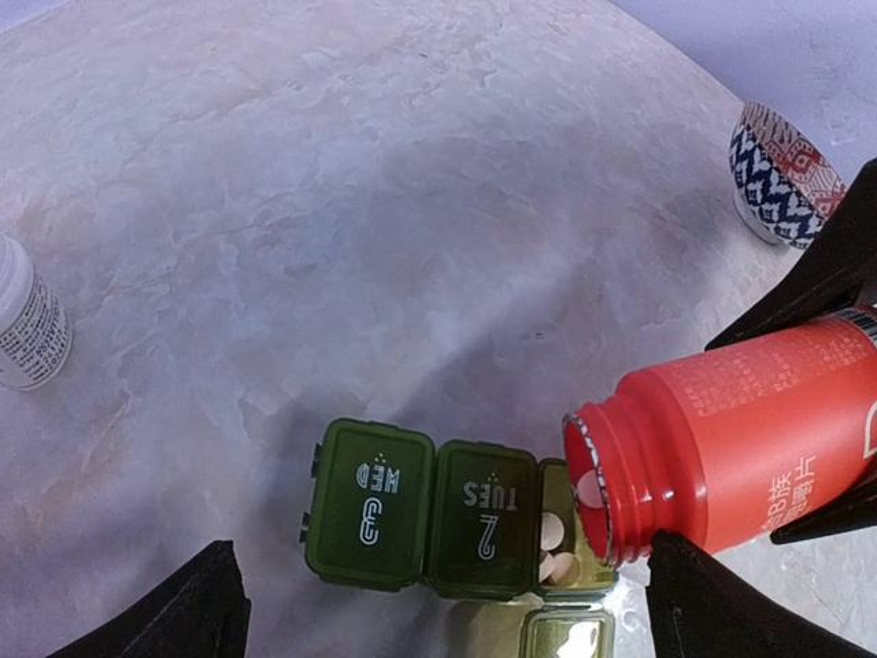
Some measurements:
Which way is the white bottle at (26, 322) from the hand, and how far along each of the hand's axes?

left 4.6 inches, up 1.8 inches, forward 1.1 inches

How far across, left or right, is the red bottle at (747, 437) from the jaws?

right 2.5 inches

How far forward, along the gripper's axis, is the containers at (428, 510) from the tips of the jaws?

0.8 inches

Up or down, and how much, to bring the fingers in line with the red bottle at (747, 437) in the wrist camera picture?

up 1.2 inches

